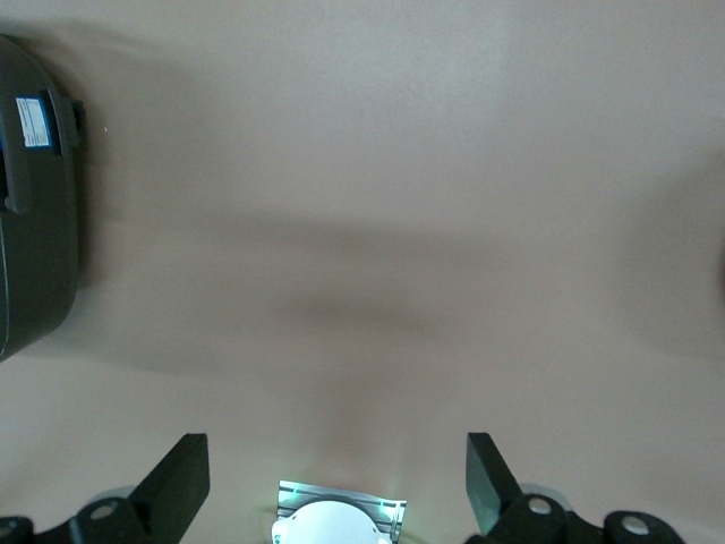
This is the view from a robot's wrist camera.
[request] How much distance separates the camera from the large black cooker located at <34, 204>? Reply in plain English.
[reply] About 415 mm from the camera.
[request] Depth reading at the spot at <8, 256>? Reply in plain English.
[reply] Maybe 395 mm.
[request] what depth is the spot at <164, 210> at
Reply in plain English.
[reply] Roughly 531 mm from the viewpoint.
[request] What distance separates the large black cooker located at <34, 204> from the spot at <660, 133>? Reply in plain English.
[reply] Around 648 mm, point to point.
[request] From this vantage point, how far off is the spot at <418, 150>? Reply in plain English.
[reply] Somewhere near 494 mm.
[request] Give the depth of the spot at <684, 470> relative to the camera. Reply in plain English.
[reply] 618 mm from the camera.
